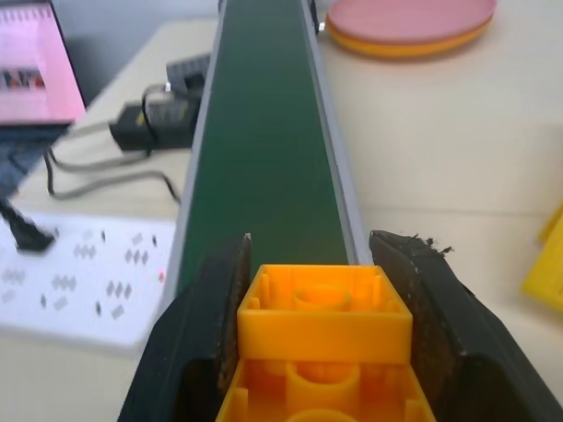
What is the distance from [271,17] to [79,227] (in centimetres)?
30.5

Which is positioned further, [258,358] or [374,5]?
[374,5]

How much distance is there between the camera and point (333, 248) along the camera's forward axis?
18.0 cm

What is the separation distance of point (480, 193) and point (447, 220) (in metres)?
0.04

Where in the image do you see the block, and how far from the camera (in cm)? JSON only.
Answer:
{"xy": [323, 334], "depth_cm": 6.8}

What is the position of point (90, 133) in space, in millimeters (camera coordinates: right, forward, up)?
(-224, 423, 92)

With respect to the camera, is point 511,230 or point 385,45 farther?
point 385,45

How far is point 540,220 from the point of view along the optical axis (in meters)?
0.24

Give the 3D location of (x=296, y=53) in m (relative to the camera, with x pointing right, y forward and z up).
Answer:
(0.014, 0.337, 0.147)

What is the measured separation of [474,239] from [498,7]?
1.316 ft

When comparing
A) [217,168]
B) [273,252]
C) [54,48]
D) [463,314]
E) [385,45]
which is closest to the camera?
[463,314]

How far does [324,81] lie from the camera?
29.4cm

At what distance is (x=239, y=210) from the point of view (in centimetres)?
21.0

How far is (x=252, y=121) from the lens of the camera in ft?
0.89

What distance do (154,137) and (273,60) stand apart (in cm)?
13.8

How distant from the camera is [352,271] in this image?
91 millimetres

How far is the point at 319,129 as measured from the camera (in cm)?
25.0

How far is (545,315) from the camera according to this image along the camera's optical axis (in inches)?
7.96
